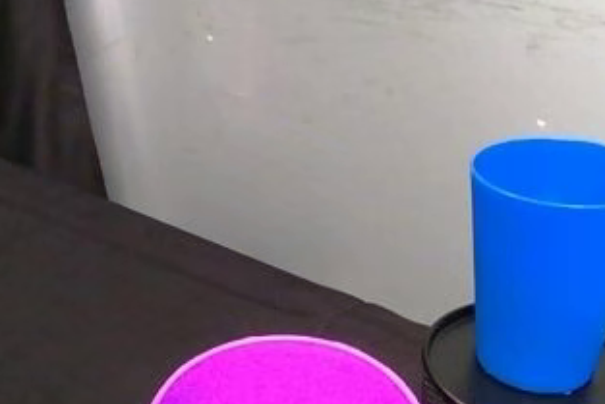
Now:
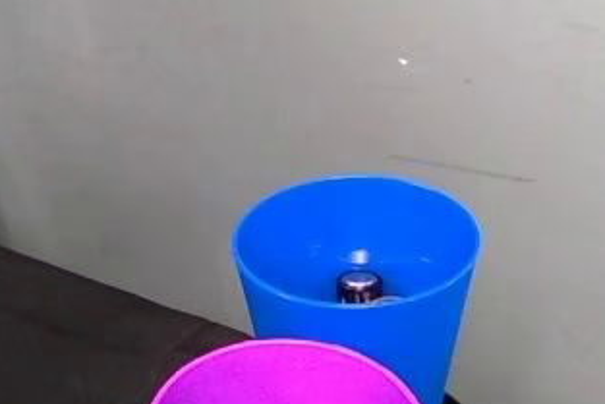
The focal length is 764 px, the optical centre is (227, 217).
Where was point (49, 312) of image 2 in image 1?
[227, 279]
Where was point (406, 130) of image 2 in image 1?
hidden
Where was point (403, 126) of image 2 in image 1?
hidden
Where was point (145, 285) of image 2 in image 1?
hidden
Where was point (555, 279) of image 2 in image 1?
out of view
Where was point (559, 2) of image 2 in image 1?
out of view
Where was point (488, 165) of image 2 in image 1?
out of view
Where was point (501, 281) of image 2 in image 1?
out of view
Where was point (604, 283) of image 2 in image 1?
out of view
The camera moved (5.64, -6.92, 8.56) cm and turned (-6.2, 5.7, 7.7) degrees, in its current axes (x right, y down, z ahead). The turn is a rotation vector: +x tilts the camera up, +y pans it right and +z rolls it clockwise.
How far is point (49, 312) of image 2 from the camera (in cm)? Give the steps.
In image 1: (227, 279)
Lens distortion: small
With the camera's turn undone = (227, 279) rotated by (6.2, -5.7, -7.7) degrees = (154, 201)
Parallax in y = 201 - 312 = -111 px
Pixels from centre = 201 - 217 = -16 px
Depth = (focal length · move down - pixels from centre · move ahead) / parallax = (764 · (-6.92) - (-16) · 8.56) / (-111) = (-5286.88 - (-136.96)) / (-111) = -5149.92 / (-111) = 46.4 cm
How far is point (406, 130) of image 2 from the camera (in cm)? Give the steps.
In image 1: hidden, so can't triangulate
Depth ≈ 65.3 cm
